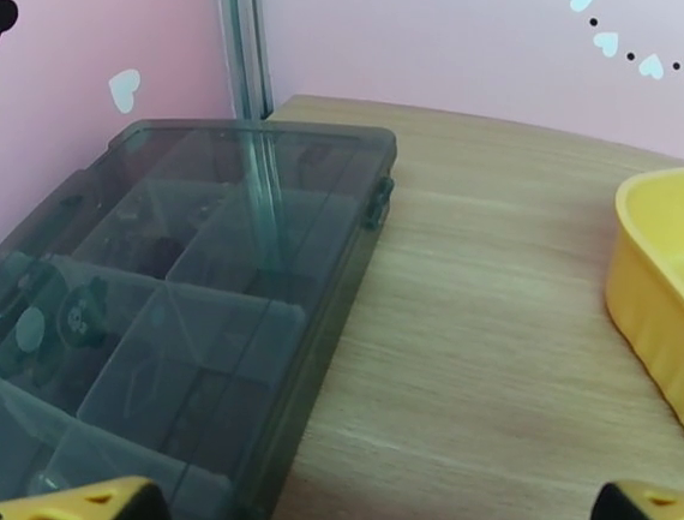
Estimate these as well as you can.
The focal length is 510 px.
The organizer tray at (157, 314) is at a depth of 0.194 m.
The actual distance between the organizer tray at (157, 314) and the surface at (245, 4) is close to 0.358 m.
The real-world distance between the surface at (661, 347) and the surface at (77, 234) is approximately 0.301 m.
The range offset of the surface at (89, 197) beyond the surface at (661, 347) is 0.064 m.
